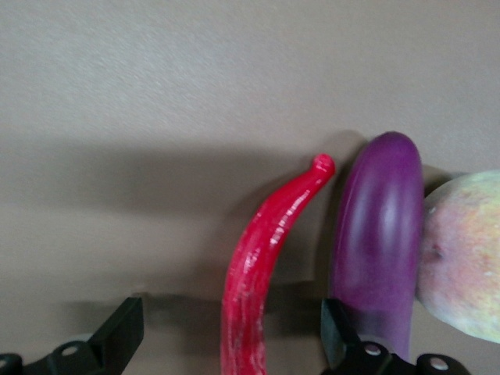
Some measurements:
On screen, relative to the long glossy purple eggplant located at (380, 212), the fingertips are lower.
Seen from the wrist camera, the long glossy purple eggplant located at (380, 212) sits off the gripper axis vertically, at 6 centimeters up.
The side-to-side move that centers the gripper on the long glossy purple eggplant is 6 centimeters right.
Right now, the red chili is 5 centimeters from the gripper tips.
